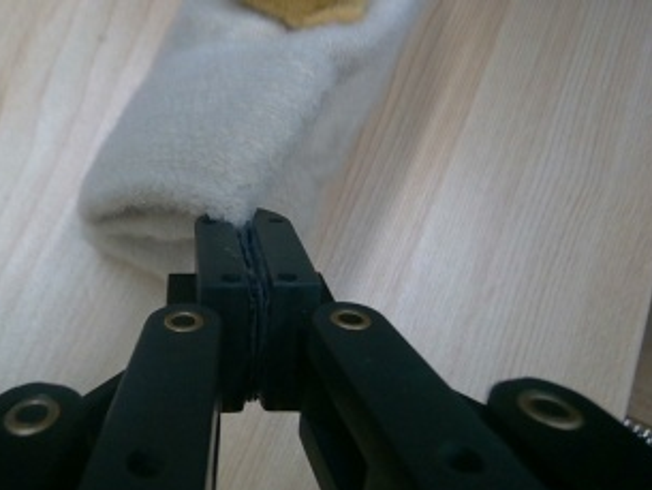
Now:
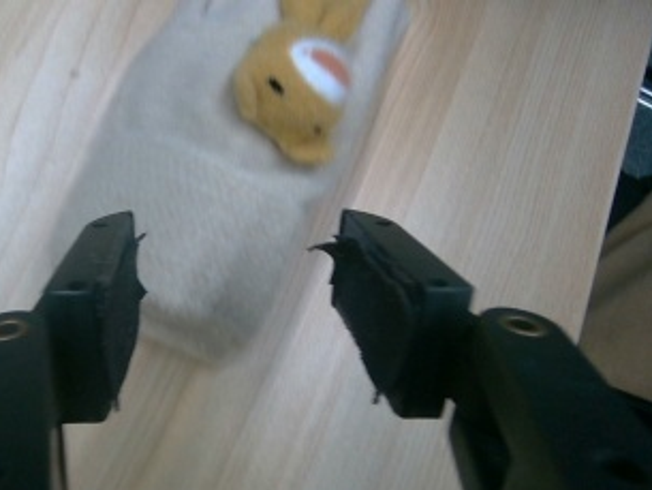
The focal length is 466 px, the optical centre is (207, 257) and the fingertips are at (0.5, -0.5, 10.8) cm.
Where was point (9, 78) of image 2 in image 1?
[39, 45]
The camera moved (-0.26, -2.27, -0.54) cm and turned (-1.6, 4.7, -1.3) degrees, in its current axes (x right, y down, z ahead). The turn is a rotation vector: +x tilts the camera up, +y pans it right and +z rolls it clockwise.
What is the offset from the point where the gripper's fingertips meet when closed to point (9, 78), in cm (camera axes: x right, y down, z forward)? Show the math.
Same point in image 1: (39, 45)
Lens distortion: small
Without the rotation = (39, 45) rotated by (1.6, -4.7, 1.3) degrees = (-3, 17)
Disparity in y = 17 - 78 = -61 px
Pixels from centre = 17 - 257 = -240 px
Depth = (focal length * move down - pixels from centre * move ahead) / disparity = (466 * (-2.27) - (-240) * (-0.54)) / (-61) = (-1057.82 - 129.6) / (-61) = -1187.42 / (-61) = 19.5 cm
Right of the camera ~ -8.4 cm
Down from the camera ~ -7.6 cm
Offset = (right, down, depth) - fingertips = (-8.4, -7.6, 19.5) - (0.5, -0.5, 10.8) = (-8.9, -7.1, 8.7) cm
Between the fingers? no
